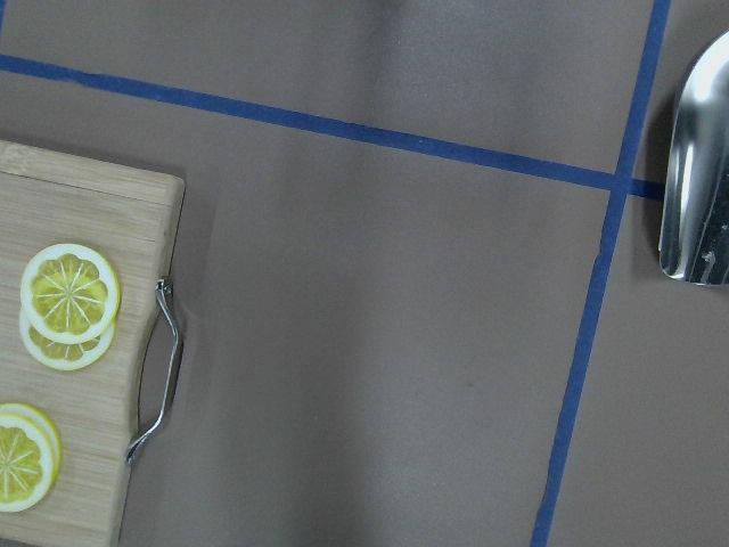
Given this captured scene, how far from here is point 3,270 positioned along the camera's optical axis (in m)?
0.319

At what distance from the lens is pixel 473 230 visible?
0.326 meters

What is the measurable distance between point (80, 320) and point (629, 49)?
36.8cm

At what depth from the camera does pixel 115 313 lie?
1.023 ft

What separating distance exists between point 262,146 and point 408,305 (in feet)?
0.443

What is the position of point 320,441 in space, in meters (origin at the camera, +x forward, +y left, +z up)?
(0.333, 0.029, -0.107)

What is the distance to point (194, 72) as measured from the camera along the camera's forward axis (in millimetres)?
329

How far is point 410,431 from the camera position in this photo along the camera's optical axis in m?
0.331

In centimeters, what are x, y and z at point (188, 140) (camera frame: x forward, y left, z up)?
(33.0, 11.1, 8.2)

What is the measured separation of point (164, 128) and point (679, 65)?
1.047 feet

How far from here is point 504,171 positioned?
1.065ft

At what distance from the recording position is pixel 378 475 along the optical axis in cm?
33.3

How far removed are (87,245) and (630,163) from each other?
33.3 centimetres

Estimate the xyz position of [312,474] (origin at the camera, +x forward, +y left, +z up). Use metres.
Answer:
(0.334, 0.034, -0.129)

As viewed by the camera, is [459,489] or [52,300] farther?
[459,489]

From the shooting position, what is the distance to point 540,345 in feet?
1.073

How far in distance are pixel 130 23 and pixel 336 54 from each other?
0.430 feet

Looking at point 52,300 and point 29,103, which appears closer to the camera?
point 52,300

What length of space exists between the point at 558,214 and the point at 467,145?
0.071m

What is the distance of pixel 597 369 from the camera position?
1.070 feet
